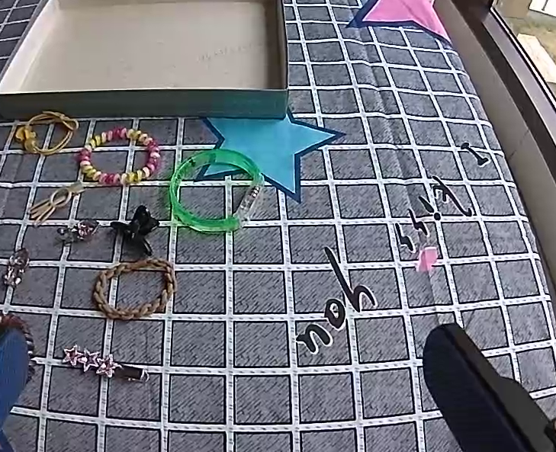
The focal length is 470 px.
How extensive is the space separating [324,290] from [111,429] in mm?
179

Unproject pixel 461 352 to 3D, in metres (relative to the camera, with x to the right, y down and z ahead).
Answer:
(0.040, 0.028, 0.094)

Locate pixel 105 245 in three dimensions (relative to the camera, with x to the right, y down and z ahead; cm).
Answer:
(-13.3, 1.6, 34.7)

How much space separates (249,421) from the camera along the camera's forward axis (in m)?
0.289

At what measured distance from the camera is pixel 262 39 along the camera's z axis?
486 millimetres

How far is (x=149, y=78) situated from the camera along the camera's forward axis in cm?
44.4

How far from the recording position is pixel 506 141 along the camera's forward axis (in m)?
1.174

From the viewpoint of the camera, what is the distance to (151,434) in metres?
0.278

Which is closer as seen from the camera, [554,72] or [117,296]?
[117,296]

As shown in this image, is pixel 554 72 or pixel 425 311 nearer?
pixel 425 311

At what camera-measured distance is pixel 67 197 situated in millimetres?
365

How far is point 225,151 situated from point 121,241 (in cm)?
11.5

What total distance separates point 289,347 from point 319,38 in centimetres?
34.8

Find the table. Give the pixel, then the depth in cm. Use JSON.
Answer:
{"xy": [236, 437], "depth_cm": 28.3}

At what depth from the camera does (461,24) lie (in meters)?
1.336

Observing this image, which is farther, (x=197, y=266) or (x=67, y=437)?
(x=197, y=266)

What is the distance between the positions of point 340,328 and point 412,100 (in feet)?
0.833

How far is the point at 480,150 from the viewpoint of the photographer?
42.5 cm
